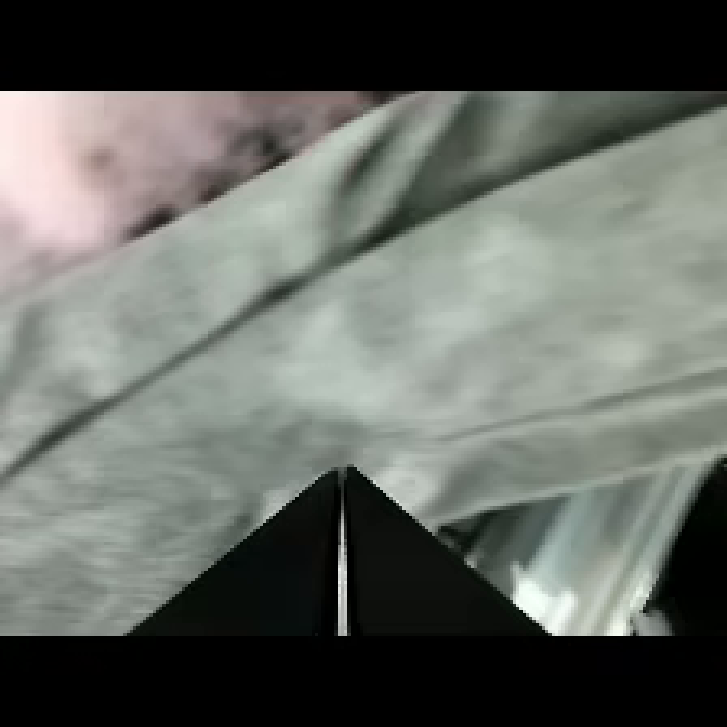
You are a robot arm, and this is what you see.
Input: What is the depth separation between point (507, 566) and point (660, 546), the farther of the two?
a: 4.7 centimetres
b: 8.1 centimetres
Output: b
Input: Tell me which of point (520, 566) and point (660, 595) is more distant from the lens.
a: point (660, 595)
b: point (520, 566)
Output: a
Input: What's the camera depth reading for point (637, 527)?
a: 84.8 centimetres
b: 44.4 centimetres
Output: b
